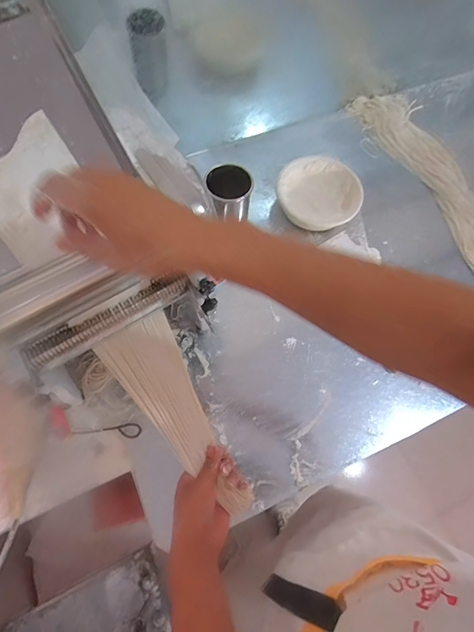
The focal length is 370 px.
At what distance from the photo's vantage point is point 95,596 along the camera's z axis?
31.56 inches

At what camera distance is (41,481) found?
64.7 centimetres

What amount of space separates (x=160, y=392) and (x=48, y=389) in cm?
23.1

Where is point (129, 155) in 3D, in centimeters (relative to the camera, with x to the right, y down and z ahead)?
(-12.8, -19.1, 44.2)

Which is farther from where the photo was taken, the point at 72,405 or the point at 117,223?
the point at 72,405

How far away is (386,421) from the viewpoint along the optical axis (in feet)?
2.318

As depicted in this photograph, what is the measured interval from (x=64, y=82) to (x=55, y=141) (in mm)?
71

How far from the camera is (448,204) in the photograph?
0.918 meters

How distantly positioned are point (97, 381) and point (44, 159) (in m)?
0.420

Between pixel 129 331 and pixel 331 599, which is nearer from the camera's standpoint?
pixel 331 599

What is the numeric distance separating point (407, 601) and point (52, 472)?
1.900 feet

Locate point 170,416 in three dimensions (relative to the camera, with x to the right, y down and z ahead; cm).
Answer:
(-10.2, 15.5, 56.1)

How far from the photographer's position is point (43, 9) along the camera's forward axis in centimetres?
41.8

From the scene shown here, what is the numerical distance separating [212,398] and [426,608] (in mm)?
457

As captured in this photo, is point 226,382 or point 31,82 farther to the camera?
point 226,382

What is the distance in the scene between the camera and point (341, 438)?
69.5 centimetres

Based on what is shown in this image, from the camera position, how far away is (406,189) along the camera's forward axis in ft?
3.215

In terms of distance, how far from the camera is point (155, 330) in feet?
1.955

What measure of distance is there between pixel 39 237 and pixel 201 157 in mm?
735

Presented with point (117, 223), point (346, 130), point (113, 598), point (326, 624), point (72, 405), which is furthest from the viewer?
point (346, 130)

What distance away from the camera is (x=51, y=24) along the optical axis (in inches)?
16.69

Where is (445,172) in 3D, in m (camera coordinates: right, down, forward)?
(0.548, -0.376, 0.972)

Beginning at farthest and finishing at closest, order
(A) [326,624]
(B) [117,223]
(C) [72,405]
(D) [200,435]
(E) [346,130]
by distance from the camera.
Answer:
(E) [346,130]
(C) [72,405]
(D) [200,435]
(A) [326,624]
(B) [117,223]
